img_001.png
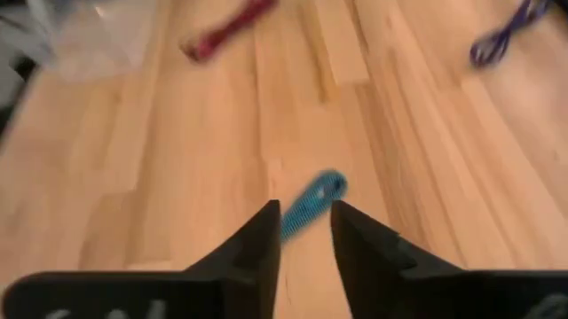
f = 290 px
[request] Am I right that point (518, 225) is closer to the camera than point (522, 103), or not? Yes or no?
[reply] yes
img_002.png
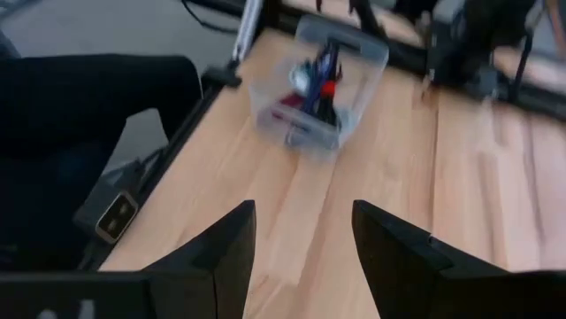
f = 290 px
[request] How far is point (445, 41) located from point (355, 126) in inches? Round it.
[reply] The vector from point (445, 41) to point (355, 126) has a length of 11 inches.
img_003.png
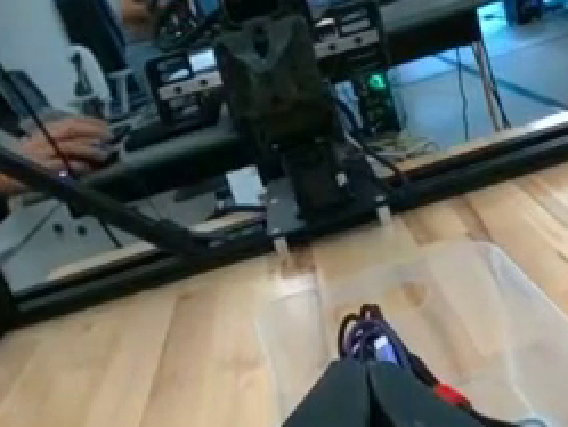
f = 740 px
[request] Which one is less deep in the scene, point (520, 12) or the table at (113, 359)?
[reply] For point (520, 12) versus the table at (113, 359), closer to the camera is the table at (113, 359).
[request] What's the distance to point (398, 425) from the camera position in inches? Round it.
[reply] The scene depth at point (398, 425) is 3 inches.
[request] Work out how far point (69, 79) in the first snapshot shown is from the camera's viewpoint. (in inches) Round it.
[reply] The range from the camera to point (69, 79) in the first snapshot shown is 16 inches.
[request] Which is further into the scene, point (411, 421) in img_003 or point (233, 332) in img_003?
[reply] Ranking point (411, 421) in img_003 and point (233, 332) in img_003 by depth, the farther comes out as point (233, 332) in img_003.
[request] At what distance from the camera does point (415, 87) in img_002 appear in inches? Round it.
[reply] From where the picture was taken, point (415, 87) in img_002 is about 20 inches away.
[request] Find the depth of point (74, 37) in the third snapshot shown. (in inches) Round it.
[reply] In camera coordinates, point (74, 37) in the third snapshot shown has a depth of 188 inches.
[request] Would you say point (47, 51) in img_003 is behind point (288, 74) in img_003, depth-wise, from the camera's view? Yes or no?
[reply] yes
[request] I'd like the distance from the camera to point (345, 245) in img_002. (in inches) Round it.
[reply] Point (345, 245) in img_002 lies at roughly 13 inches from the camera.
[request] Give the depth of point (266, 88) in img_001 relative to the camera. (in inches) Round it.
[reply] Seen from the camera, point (266, 88) in img_001 lies at a depth of 14 inches.
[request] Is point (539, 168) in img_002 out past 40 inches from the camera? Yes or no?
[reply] no
